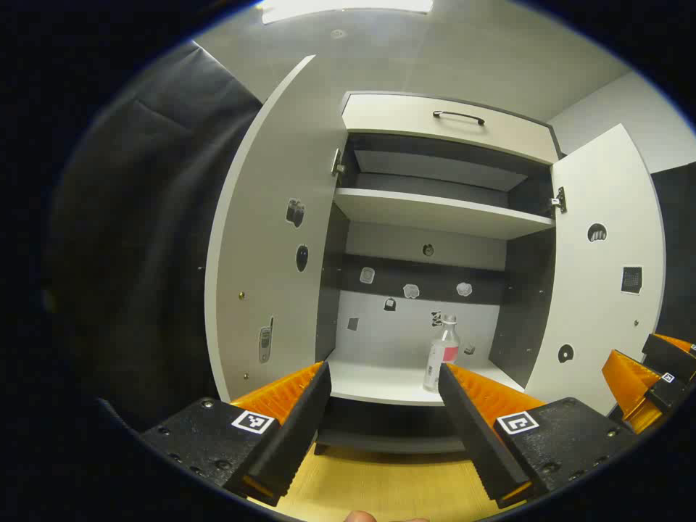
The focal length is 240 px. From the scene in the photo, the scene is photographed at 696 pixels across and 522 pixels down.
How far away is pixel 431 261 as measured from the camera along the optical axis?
62.4 centimetres

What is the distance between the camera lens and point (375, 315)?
64.4 cm

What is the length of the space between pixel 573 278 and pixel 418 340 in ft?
1.520

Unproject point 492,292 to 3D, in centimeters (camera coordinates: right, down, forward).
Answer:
(41.9, 10.6, 57.8)

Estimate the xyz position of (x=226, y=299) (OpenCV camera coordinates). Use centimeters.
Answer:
(-10.2, 3.5, 17.1)

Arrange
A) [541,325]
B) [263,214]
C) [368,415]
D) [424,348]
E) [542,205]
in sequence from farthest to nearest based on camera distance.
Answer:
1. [424,348]
2. [368,415]
3. [542,205]
4. [541,325]
5. [263,214]

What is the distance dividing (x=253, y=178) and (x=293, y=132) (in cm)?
9.9

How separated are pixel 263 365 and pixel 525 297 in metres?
0.561

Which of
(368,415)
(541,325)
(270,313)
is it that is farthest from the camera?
(368,415)

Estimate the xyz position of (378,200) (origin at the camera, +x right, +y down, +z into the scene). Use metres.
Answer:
(0.059, -0.139, 0.450)

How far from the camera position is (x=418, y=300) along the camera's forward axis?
24.49 inches

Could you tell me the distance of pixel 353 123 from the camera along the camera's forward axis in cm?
41.8

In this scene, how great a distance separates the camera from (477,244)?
0.600 metres

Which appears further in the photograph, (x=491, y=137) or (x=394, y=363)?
(x=394, y=363)

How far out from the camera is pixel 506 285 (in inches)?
21.67

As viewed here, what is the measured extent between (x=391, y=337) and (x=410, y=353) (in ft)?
0.270

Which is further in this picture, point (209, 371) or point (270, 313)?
point (209, 371)

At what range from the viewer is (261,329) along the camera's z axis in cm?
22.7

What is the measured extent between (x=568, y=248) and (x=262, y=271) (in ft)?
1.608

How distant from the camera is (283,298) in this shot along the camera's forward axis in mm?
275

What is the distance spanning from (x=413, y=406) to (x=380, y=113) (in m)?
0.867

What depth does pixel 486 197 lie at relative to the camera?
0.608 m

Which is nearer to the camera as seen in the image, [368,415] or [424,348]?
[368,415]
